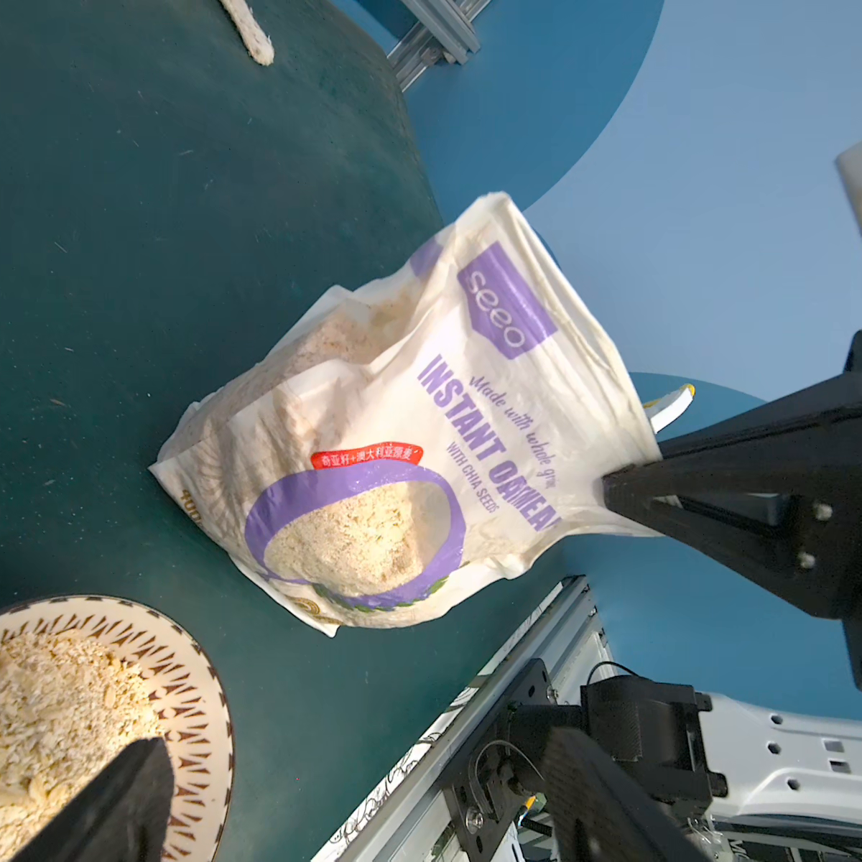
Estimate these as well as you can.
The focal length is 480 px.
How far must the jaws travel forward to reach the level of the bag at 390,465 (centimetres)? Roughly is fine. Approximately 9 cm
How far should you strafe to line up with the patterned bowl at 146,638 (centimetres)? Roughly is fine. Left by 8 cm
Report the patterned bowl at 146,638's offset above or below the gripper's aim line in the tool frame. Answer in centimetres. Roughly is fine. Down by 5 cm
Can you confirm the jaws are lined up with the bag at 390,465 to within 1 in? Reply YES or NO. YES
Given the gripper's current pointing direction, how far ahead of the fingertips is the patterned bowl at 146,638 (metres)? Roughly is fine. Approximately 0.07 m
